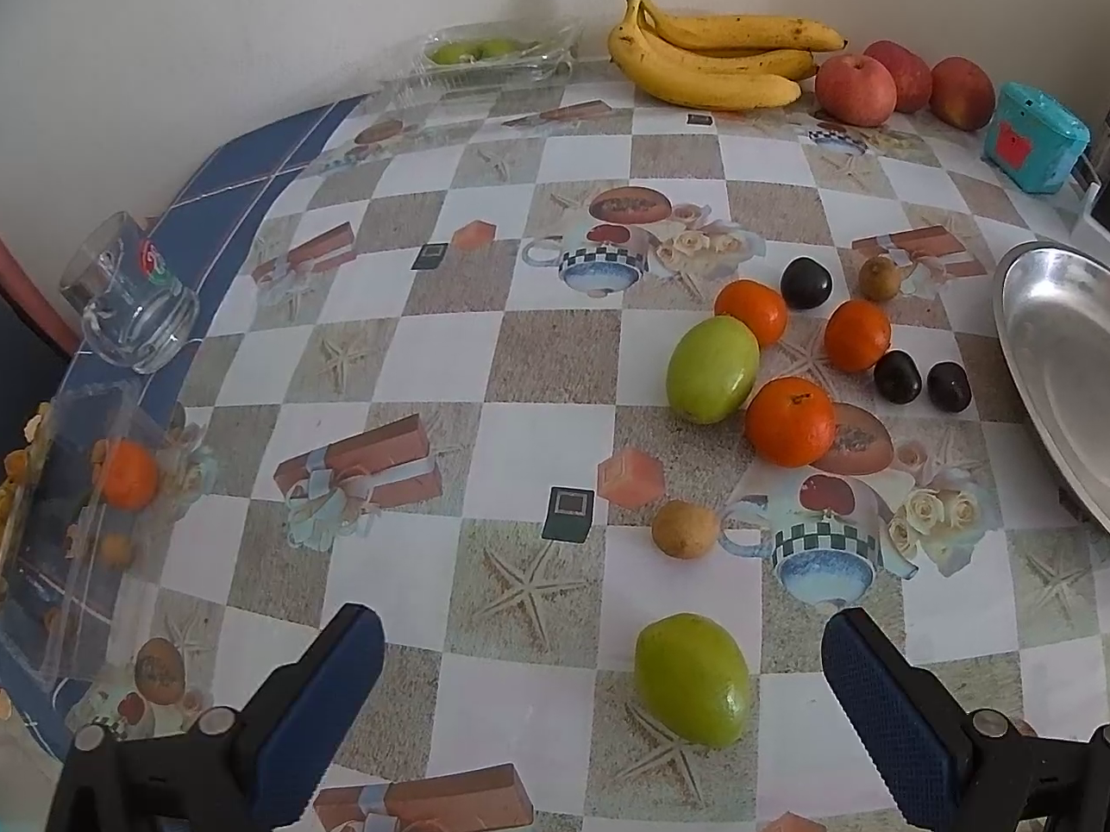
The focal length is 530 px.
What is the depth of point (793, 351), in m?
0.259
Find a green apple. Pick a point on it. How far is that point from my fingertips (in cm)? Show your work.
Where the fingertips would meet: pixel (596, 590), depth ≈ 13.1 cm
Green apple: pixel (711, 372), depth ≈ 21.9 cm
Ahead = object depth - fingertip depth = 21.9 - 13.1 = 8.8 cm
Right of the fingertips ≈ 4.8 cm
Down from the fingertips ≈ -6.9 cm
Straight-line distance = √(ahead² + right² + down²) = √(8.8² + 4.8² + (-6.9)²) = 12.2 cm
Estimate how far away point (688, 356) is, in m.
0.224
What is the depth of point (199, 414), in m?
0.282
